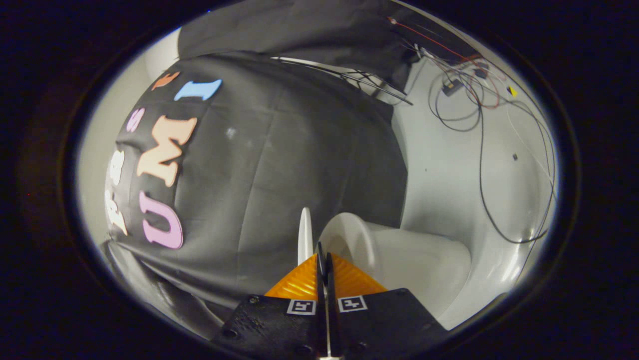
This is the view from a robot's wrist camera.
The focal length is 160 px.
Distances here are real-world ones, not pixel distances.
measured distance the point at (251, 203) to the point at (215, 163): 22 cm
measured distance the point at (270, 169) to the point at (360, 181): 34 cm
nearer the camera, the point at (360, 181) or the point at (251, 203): The point at (251, 203)
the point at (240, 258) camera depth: 50 cm
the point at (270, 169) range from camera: 53 cm
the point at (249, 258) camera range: 51 cm
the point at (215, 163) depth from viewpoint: 49 cm
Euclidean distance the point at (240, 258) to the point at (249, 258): 4 cm
